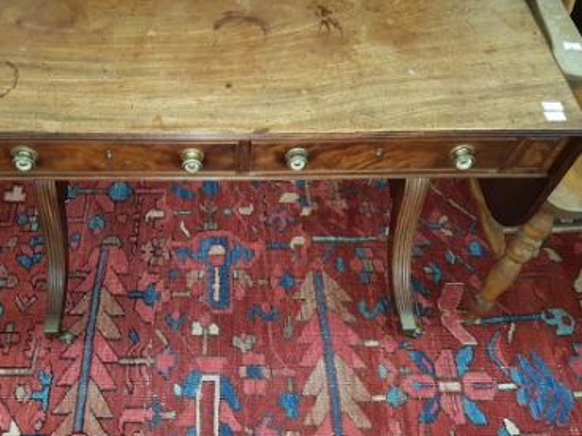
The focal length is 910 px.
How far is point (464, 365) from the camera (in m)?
1.725
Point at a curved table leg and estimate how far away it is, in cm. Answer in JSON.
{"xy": [404, 247], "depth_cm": 173.1}
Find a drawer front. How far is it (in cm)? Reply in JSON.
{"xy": [231, 157], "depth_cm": 133.8}
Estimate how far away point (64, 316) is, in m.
1.785
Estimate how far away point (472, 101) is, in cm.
131.1
